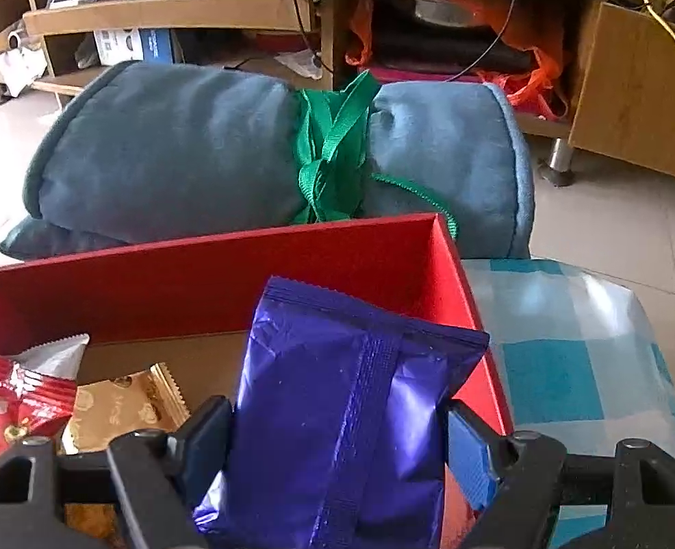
Can you tell me which is farther away, the gold packet at pixel (122,406) or pixel (287,303)? the gold packet at pixel (122,406)
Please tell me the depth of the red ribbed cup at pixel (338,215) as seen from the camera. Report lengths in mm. I can't tell, because I don't see any red ribbed cup.
Estimate the distance from the camera to the purple foil packet at pixel (348,417). Report lengths in mm. 128 mm
